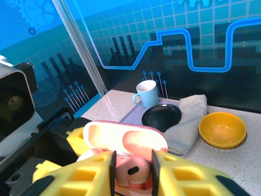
What translation, sideways and vertical only, points the jaws at the salmon-pink earbud located at (131,171)?
Answer: 0.1 cm left; 0.2 cm down
